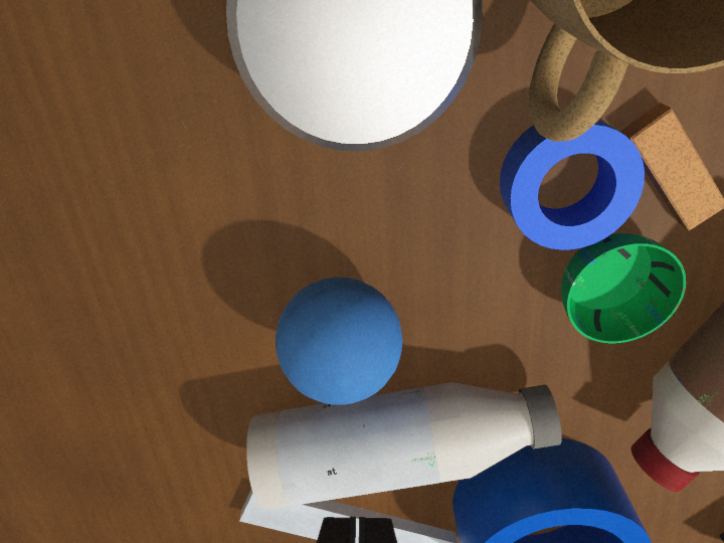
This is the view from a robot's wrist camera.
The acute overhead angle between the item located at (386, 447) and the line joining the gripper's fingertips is 12 deg.
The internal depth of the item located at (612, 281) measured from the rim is 2.0 cm.
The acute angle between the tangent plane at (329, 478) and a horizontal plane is 14 deg.
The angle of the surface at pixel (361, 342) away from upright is 53 deg.
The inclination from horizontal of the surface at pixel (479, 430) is 44 deg.
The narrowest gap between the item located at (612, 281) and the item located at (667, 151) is 1.3 cm.
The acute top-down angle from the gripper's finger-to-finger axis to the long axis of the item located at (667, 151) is 48 deg.
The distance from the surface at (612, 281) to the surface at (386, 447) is 13.5 cm.
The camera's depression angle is 60 deg.
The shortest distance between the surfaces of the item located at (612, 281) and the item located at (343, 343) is 7.6 cm.
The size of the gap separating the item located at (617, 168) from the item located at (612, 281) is 0.4 cm.
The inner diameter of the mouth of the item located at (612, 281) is 5.0 cm.
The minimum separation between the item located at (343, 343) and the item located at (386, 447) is 1.9 cm.
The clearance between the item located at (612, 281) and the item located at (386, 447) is 3.4 cm.
